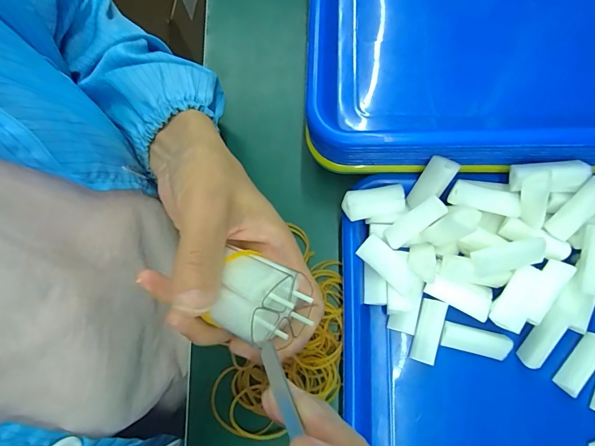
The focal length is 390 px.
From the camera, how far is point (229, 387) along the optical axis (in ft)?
0.95

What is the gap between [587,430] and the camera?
0.851ft

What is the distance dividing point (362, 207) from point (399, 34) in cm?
30.9

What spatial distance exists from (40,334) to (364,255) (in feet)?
0.64

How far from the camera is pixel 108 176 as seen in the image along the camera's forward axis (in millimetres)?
226

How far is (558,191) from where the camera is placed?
26.6 centimetres

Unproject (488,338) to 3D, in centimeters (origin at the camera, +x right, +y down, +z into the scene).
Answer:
(13.6, 8.3, 26.8)

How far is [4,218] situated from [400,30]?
449mm

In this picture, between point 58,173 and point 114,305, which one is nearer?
point 58,173

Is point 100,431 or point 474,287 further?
point 474,287

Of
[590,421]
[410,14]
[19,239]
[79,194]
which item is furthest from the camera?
[410,14]

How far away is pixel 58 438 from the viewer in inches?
7.92

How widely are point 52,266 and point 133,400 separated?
109mm

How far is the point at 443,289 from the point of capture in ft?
0.91

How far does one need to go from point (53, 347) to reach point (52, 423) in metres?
0.04

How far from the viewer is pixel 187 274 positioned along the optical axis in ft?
0.56

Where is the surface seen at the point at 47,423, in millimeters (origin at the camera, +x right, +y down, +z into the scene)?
(-123, 99, 196)

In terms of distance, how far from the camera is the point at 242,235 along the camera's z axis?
207 mm

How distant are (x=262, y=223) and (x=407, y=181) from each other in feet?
0.44

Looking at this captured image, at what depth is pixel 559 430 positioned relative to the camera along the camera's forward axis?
0.26 metres

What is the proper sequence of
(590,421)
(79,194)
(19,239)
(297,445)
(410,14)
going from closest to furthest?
1. (297,445)
2. (19,239)
3. (79,194)
4. (590,421)
5. (410,14)

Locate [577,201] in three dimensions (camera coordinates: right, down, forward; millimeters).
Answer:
(191, -14, 257)

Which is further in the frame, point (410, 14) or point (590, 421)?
point (410, 14)
